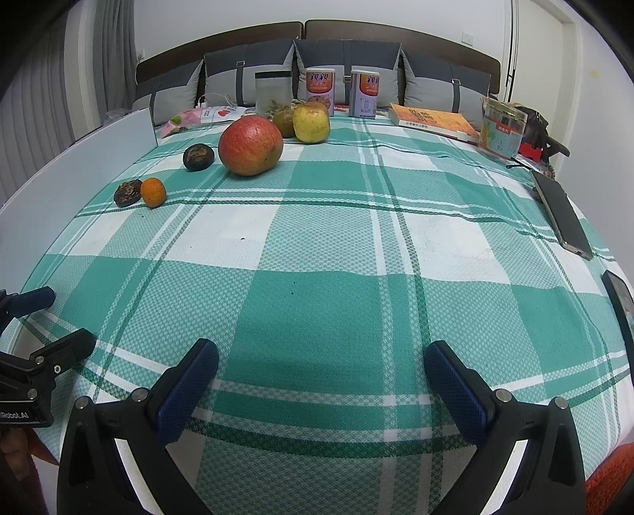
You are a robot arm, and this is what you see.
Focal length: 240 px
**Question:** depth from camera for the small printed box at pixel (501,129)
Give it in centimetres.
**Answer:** 30.5 cm

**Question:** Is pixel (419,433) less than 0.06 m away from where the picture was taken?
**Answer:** No

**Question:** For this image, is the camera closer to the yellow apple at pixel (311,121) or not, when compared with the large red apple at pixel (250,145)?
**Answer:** No

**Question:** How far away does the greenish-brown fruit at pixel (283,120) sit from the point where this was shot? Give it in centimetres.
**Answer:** 32.4 cm

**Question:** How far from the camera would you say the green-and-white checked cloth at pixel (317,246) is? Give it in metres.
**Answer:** 0.162 m

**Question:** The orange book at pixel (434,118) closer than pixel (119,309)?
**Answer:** No

